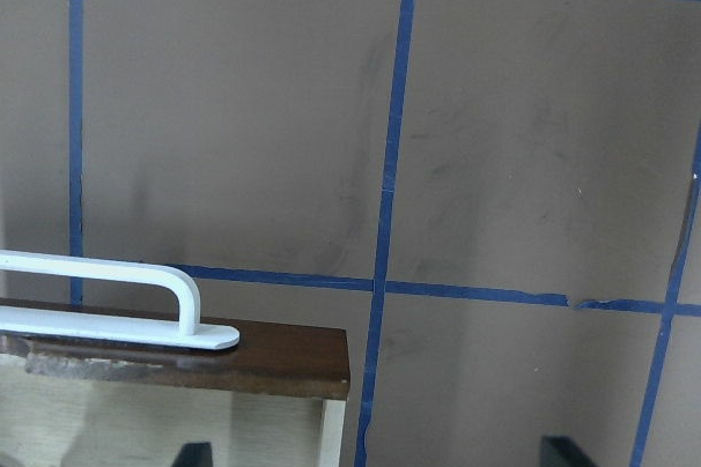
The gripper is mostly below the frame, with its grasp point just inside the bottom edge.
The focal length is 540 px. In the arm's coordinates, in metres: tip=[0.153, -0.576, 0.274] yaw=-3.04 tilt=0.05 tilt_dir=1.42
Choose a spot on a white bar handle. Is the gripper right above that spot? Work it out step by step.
White bar handle: pixel (101, 269)
Spot straight below the gripper: (353, 277)
Error right in the picture ≈ -0.134 m
Error up in the picture ≈ 0.036 m
Picture right, in the arm's axes = (cos(yaw), sin(yaw)) = (cos(-3.04), sin(-3.04)) = (-0.995, -0.101)
Picture up, in the arm's axes = (-sin(yaw), cos(yaw)) = (0.101, -0.995)
Move = error right × picture right + error up × picture up = -0.134 × (-0.995, -0.101) + 0.036 × (0.101, -0.995) = (0.137, -0.022) m
New position = tip + move = (0.153, -0.576) + (0.137, -0.022) = (0.290, -0.598) m
Distance to move = √(0.137² + (-0.022)²) = 0.139 m
Lined up (within 0.02 m)? 0.139 ≥ 0.02, so no
